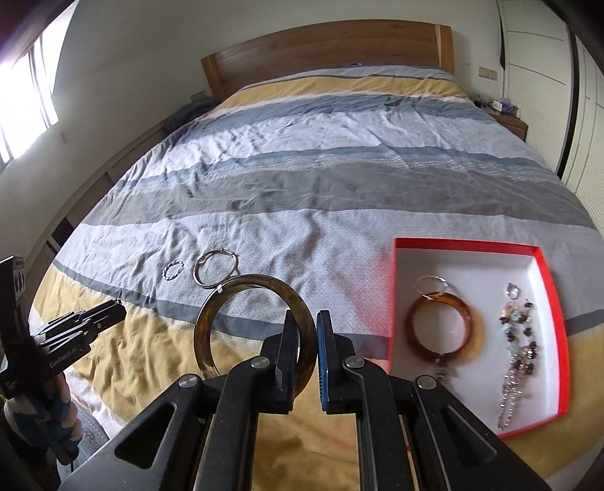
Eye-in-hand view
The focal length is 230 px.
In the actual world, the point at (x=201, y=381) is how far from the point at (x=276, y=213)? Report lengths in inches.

12.5 inches.

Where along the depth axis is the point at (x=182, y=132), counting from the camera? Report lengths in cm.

104.4 centimeters.

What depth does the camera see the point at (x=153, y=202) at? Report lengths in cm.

52.5 centimeters.

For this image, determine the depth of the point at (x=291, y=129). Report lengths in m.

0.654 meters.

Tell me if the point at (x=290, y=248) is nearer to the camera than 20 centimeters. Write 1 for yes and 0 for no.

0

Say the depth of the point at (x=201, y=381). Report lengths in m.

0.065 meters.

